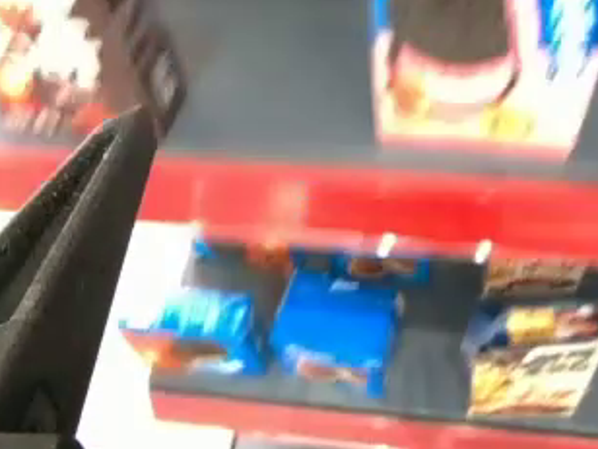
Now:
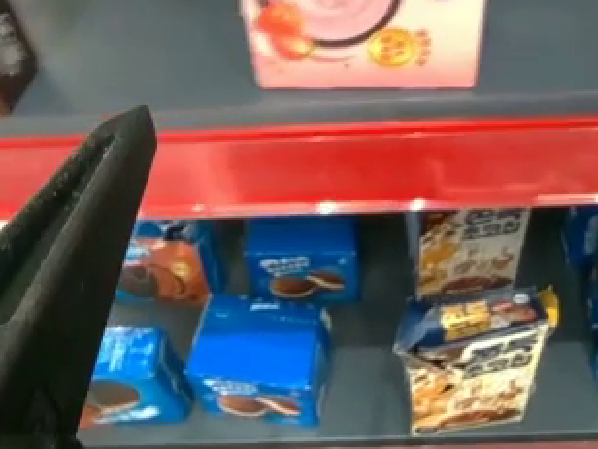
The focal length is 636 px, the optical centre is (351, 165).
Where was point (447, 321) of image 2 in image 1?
[514, 325]
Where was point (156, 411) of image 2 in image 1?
[241, 365]
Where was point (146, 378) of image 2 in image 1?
[235, 338]
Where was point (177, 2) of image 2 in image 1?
[306, 36]
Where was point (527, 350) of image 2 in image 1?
[585, 359]
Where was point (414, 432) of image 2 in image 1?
[470, 414]
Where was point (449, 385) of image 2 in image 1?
[509, 381]
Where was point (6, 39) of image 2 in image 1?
[167, 76]
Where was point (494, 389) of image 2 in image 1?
[549, 388]
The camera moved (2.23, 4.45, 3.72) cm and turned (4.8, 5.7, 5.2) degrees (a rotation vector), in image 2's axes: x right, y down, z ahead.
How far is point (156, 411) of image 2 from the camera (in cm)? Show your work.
Match in image 1: (241, 365)
Lens distortion: small
With the camera's turn undone = (241, 365) rotated by (-4.8, -5.7, -5.2) degrees = (192, 443)
Disparity in x = 192 - 156 = 36 px
Pixels from centre = 192 - 351 = -159 px
Depth = (focal length × move right - pixels from centre × move ahead) / disparity = (636 × 2.23 - (-159) × 3.72) / 36 = (1418.28 - (-591.48)) / 36 = 2009.76 / 36 = 55.8 cm
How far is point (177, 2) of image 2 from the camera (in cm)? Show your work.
Match in image 1: (306, 36)
Lens distortion: small
With the camera's turn undone = (306, 36) rotated by (-4.8, -5.7, -5.2) degrees = (234, 97)
Disparity in y = 97 - 2 = 95 px
Pixels from centre = 97 - 165 = -68 px
Depth = (focal length × move down - pixels from centre × move ahead) / disparity = (636 × 4.45 - (-68) × 3.72) / 95 = (2830.2 - (-252.96)) / 95 = 3083.16 / 95 = 32.5 cm
